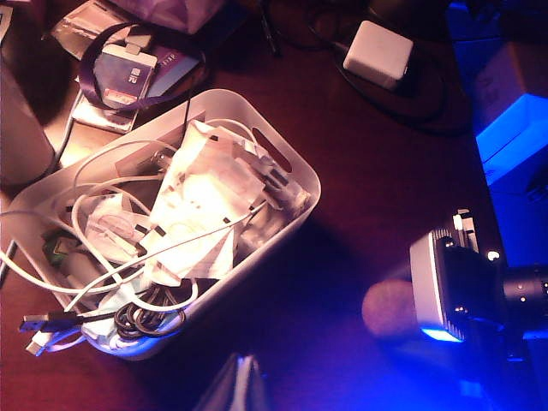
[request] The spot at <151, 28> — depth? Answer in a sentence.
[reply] From the viewpoint of this photo, the spot at <151, 28> is 45.4 cm away.
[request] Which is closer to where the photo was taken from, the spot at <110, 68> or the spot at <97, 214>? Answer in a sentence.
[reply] Of the spot at <110, 68> and the spot at <97, 214>, the one in front from the camera's view is the spot at <97, 214>.
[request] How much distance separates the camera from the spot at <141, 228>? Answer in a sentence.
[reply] The spot at <141, 228> appears at a camera distance of 32.2 cm.
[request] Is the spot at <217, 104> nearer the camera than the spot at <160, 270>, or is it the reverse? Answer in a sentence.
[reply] The nearer to the camera, of the spot at <217, 104> and the spot at <160, 270>, is the spot at <160, 270>.
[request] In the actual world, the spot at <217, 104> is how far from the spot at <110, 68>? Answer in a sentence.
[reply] A string stretched from the spot at <217, 104> to the spot at <110, 68> would measure 14.8 cm.
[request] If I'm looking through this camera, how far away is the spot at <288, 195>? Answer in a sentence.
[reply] The z-distance from the camera to the spot at <288, 195> is 32.1 cm.
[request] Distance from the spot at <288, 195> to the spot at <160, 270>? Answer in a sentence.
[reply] As the crow flies, the spot at <160, 270> to the spot at <288, 195> is 11.6 cm.
